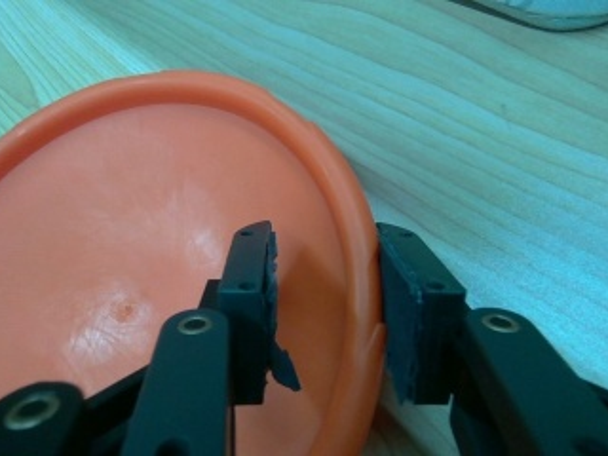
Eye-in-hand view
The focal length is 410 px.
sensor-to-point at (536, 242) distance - 0.114 m
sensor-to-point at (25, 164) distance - 0.128 m
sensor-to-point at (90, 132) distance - 0.126 m
